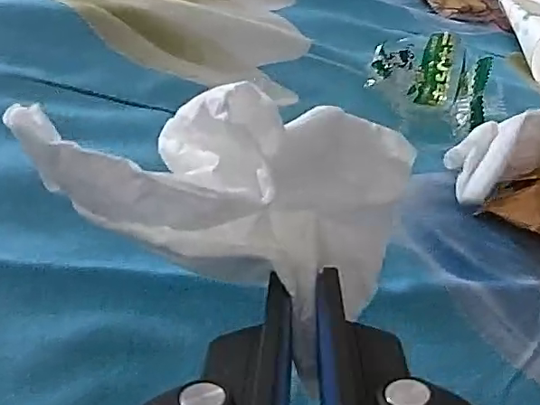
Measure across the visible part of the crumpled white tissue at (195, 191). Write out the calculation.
True size ≈ 4.6 cm
Edge pixels: (162, 254), (253, 85)
Size in pixels = sqrt((253 - 162)^2 + (254 - 85)^2) = 192 px
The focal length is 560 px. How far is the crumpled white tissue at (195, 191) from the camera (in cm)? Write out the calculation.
Depth = focal length * true size / size in pixels = 560 * 4.6 / 192 = 13.4 cm
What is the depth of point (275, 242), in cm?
12.0
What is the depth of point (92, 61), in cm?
24.3
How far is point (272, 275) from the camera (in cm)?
11.9
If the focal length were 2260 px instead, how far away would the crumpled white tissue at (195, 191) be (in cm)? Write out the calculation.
Depth = focal length * true size / size in pixels = 2260 * 4.6 / 192 = 54.1 cm
